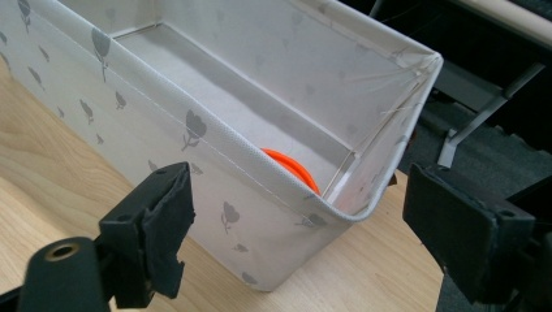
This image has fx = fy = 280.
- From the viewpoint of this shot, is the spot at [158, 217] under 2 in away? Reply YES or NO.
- NO.
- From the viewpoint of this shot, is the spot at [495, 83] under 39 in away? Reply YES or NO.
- NO.
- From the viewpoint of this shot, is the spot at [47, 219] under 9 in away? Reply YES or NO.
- NO.
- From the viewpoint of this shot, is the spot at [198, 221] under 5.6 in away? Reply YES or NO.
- NO.
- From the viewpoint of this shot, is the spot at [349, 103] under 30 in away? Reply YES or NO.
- YES.
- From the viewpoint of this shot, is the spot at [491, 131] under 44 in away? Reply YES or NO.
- NO.
